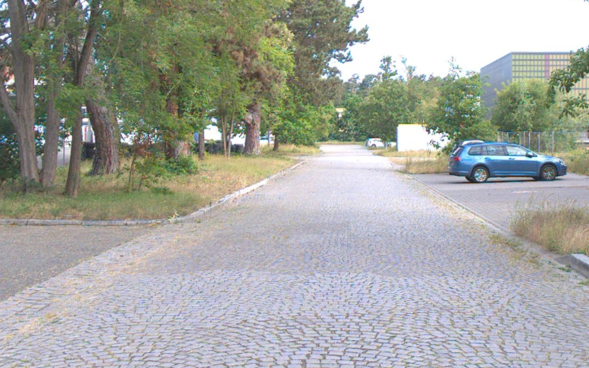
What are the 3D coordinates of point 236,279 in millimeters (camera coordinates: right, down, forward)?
(-636, 1000, 9904)

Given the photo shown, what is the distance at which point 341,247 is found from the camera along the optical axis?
12993 millimetres

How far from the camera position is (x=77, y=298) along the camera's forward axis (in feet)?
30.6

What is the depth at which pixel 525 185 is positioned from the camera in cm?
3075

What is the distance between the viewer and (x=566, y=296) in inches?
359

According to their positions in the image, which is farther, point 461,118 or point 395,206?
point 461,118

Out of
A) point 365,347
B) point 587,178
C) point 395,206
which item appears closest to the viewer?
point 365,347

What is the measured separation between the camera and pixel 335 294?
29.5ft

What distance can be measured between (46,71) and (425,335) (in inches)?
550

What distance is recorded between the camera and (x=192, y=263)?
37.8 ft

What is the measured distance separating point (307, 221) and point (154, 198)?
4.01 meters

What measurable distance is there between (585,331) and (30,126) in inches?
565

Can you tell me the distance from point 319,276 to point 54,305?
9.50 feet

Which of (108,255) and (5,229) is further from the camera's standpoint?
(5,229)

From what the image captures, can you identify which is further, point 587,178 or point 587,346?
point 587,178

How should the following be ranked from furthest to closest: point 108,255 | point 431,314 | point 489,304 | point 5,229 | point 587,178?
point 587,178 → point 5,229 → point 108,255 → point 489,304 → point 431,314

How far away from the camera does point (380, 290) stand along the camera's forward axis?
9.30 meters

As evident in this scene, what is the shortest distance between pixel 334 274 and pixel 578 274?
3.07 m

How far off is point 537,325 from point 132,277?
4904 mm

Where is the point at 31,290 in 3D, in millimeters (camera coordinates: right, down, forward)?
(-2846, 1096, 9831)

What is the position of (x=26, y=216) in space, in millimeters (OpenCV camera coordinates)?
(-4949, 564, 16720)

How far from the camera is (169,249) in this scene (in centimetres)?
1354

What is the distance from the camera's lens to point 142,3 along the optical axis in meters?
16.7
